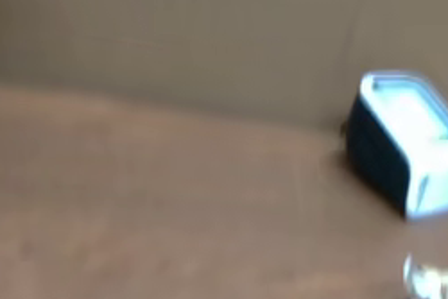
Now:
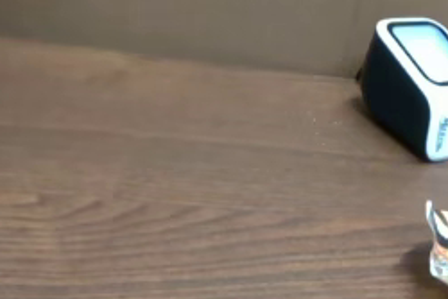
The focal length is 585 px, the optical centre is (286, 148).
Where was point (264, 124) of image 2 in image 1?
[248, 177]
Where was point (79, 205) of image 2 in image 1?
[63, 256]
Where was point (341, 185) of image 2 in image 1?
[322, 241]
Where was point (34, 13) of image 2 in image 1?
[27, 59]
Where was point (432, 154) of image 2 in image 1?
[412, 211]
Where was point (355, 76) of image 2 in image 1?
[339, 129]
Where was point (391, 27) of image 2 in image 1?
[375, 83]
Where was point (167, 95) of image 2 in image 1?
[154, 145]
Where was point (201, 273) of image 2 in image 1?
out of view
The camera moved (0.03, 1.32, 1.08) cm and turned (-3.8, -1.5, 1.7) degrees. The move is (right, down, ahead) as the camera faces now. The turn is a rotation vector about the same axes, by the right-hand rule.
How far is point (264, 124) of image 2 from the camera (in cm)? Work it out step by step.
Match in image 1: (248, 177)
Lens distortion: small
With the camera's turn undone = (248, 177) rotated by (3.8, 1.5, -1.7) degrees = (264, 139)
Disparity in y = 139 - 124 = 15 px
Pixels from centre = 139 - 148 = -9 px
Depth = (focal length × move down - pixels from centre × move ahead) / disparity = (585 × 1.32 - (-9) × 1.08) / 15 = (772.2 - (-9.72)) / 15 = 781.92 / 15 = 52.1 cm
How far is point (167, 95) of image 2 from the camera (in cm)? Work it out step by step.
Match in image 1: (154, 145)
Lens distortion: small
With the camera's turn undone = (154, 145) rotated by (3.8, 1.5, -1.7) degrees = (169, 110)
Disparity in y = 110 - 95 = 15 px
Pixels from centre = 110 - 148 = -38 px
Depth = (focal length × move down - pixels from centre × move ahead) / disparity = (585 × 1.32 - (-38) × 1.08) / 15 = (772.2 - (-41.04)) / 15 = 813.24 / 15 = 54.2 cm
